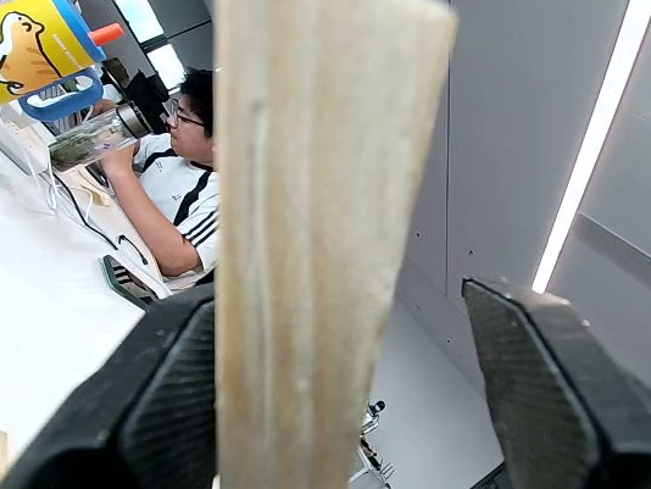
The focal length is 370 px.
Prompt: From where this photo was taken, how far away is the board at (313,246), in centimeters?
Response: 6.1 cm

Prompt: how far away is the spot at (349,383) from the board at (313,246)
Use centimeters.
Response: 2.6 cm

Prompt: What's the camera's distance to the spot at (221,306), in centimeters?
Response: 6.4 cm

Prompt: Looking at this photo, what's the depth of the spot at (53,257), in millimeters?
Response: 522 mm

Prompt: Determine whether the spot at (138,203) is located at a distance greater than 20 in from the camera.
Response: yes

